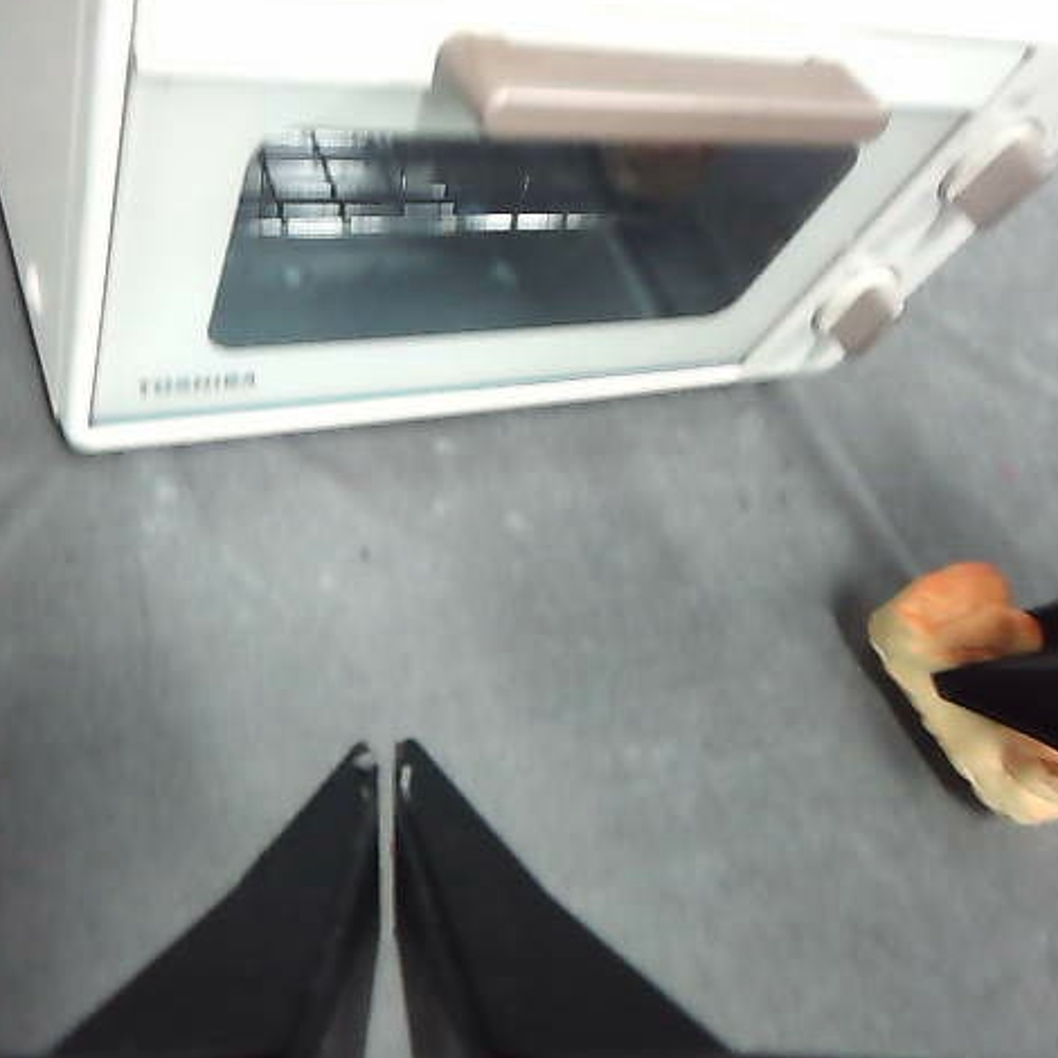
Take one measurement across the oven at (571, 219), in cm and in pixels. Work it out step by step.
Actual size ~ 37.1 cm
Edge pixels: (5, 219), (1000, 219)
Size in the image = 1000 - 5 = 995 px
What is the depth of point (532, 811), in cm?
35.8
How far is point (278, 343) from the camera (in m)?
0.337
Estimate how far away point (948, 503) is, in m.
0.519
